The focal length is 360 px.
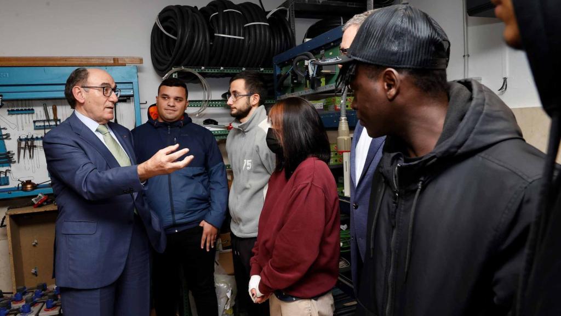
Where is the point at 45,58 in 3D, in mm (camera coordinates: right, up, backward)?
(-2007, 844, -3070)

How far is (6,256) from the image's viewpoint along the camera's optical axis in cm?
334

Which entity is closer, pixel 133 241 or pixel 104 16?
pixel 133 241

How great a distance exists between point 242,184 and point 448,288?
181cm

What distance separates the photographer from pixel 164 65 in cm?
347

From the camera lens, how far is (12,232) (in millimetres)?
2945

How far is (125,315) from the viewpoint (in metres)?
2.01

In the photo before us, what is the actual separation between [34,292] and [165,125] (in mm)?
1682

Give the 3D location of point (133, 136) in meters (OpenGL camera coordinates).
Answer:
(-1.14, 0.16, -2.80)

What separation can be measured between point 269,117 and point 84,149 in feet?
3.29

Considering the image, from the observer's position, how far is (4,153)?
318 cm

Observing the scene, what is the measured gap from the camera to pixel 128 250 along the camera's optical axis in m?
1.98

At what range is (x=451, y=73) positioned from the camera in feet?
10.00

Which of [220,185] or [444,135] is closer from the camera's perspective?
[444,135]

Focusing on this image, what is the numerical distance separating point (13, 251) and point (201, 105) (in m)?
2.00

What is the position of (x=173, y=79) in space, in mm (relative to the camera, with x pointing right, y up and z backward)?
(-850, 624, -2855)

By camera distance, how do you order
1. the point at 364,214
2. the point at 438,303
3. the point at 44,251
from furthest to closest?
the point at 44,251 > the point at 364,214 > the point at 438,303

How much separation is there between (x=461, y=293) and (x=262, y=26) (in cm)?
322

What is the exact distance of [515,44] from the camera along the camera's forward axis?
0.43 metres

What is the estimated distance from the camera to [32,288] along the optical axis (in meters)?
3.02

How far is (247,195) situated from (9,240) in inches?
81.9

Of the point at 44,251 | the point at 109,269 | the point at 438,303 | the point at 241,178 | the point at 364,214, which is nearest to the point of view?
the point at 438,303

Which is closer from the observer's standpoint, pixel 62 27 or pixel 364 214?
pixel 364 214
